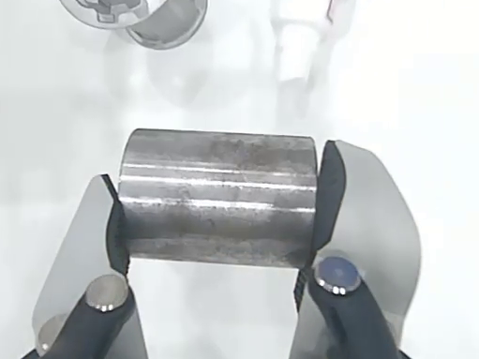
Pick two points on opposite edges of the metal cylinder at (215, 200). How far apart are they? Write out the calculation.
Physical size ≈ 3.3 cm
Opposite edges: (213, 262), (219, 132)
Size in the image = √((219 − 213)² + (262 − 132)²) = 130 px
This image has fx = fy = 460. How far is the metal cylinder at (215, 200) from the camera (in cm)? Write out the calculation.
Depth = focal length × physical size / size in the image = 460 × 3.3 / 130 = 11.7 cm
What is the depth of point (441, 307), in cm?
20.5
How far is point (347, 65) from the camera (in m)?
0.21
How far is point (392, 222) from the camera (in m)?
0.09
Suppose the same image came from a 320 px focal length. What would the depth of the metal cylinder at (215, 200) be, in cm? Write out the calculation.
Depth = focal length × physical size / size in the image = 320 × 3.3 / 130 = 8.1 cm
